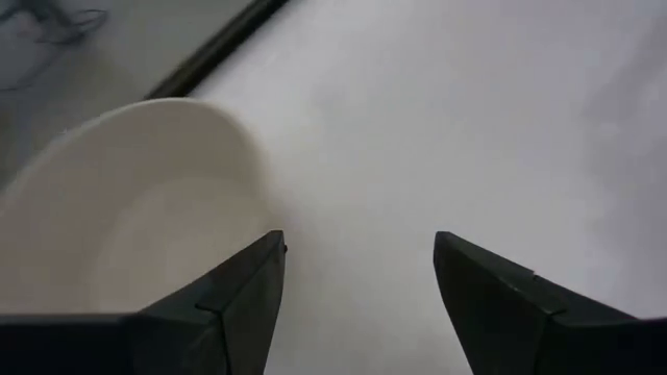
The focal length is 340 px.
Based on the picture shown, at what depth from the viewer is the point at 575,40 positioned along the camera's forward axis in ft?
0.879

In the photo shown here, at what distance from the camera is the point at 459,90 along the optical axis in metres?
0.266

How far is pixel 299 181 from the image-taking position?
0.253 metres

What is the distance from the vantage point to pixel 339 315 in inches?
7.93

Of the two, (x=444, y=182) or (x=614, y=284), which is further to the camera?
(x=444, y=182)

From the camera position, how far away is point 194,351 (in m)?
0.049

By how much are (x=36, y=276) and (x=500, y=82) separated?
0.351 metres

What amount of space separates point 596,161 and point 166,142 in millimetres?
292

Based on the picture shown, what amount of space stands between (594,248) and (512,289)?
16.7 centimetres

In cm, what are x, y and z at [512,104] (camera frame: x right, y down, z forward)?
(13.1, -6.4, 25.0)

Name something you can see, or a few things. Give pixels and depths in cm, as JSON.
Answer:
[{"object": "beige-tan bowl", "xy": [126, 208], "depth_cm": 25.7}]

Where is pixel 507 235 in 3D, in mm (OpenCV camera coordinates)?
(104, 28, 205)

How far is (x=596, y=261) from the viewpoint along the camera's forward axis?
18.8 cm

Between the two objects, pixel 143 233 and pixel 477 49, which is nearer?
pixel 143 233

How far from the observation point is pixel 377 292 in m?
0.204

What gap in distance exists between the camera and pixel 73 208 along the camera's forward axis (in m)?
0.232

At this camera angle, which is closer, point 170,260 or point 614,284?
point 614,284

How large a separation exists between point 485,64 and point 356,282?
20.5cm
